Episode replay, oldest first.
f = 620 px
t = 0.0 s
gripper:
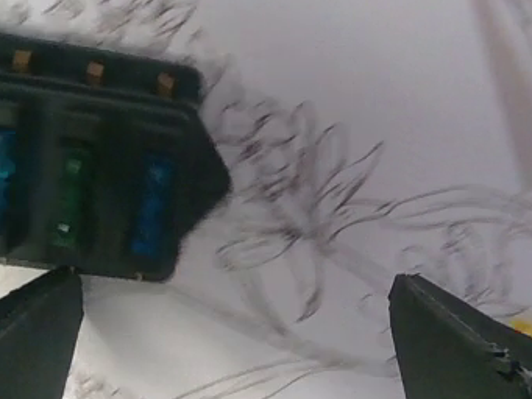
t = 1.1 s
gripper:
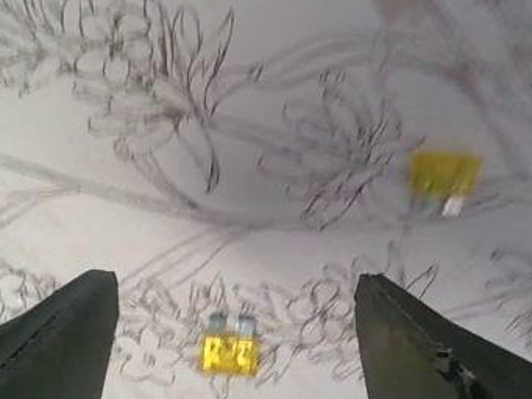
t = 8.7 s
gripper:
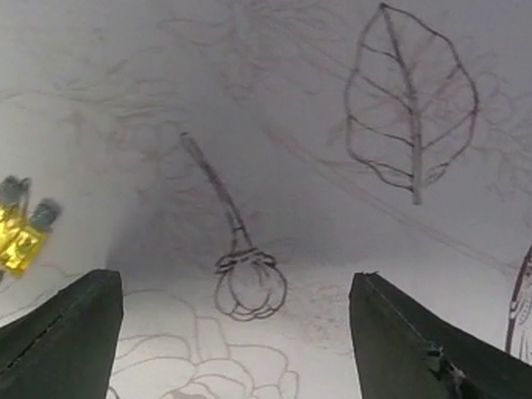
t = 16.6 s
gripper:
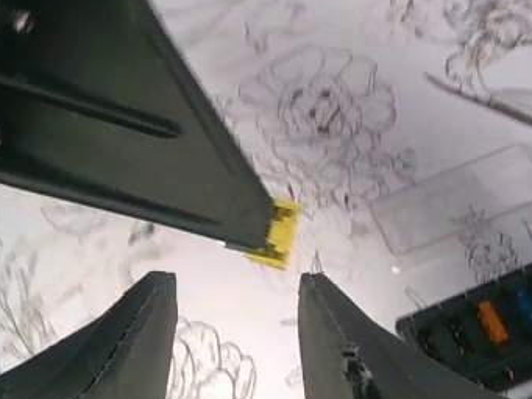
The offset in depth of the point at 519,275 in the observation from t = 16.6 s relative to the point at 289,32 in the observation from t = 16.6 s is -14.1 cm.
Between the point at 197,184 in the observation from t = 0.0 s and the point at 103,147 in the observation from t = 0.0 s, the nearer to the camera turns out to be the point at 103,147 in the observation from t = 0.0 s.
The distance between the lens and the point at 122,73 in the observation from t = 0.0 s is 13.5 cm.
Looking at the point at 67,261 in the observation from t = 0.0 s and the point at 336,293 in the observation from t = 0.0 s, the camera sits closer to the point at 67,261 in the observation from t = 0.0 s.
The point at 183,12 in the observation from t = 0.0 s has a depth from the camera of 14.3 cm.
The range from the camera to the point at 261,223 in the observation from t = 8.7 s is 15.2 cm.
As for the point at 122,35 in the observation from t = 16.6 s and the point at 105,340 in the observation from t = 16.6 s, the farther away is the point at 122,35 in the observation from t = 16.6 s.
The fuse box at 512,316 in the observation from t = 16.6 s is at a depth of 29.2 cm.
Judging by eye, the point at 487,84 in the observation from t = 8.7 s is 14.9 cm from the camera.
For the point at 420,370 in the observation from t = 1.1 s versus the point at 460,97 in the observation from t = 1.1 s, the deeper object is the point at 460,97 in the observation from t = 1.1 s.
